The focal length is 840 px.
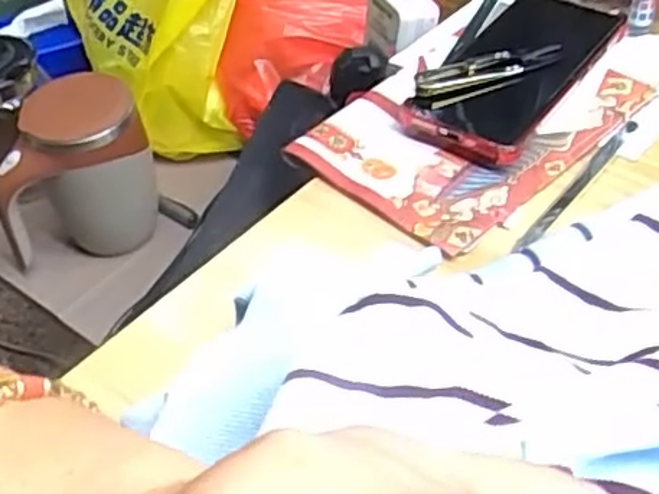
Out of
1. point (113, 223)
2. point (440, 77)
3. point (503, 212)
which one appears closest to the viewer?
point (503, 212)

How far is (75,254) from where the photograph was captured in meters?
0.72

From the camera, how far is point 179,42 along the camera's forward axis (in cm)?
72.6

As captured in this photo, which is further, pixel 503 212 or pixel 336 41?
pixel 336 41

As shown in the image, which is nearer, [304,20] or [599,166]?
[599,166]

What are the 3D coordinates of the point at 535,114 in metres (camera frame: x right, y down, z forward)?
(0.125, -0.080, 0.511)

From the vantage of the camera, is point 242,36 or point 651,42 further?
point 242,36

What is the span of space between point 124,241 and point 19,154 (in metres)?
0.11

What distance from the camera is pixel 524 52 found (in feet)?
1.76

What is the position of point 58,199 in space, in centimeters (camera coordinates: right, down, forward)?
(-22.2, -3.9, 67.9)

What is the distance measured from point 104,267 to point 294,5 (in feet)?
0.94

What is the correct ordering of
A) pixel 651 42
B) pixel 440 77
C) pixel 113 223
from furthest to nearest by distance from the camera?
pixel 113 223, pixel 651 42, pixel 440 77

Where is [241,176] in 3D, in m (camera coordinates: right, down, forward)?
(-0.076, -0.061, 0.718)

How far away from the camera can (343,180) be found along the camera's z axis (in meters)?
0.49

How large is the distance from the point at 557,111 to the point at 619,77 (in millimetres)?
63

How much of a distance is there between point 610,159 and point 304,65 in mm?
335

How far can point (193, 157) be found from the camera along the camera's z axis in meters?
0.79

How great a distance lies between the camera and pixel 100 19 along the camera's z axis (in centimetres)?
76.3

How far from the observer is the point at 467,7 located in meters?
0.62

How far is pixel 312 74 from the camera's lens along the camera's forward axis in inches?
29.80

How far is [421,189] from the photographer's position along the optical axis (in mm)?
489

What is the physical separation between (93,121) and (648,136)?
1.271 ft

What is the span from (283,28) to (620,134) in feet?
1.09
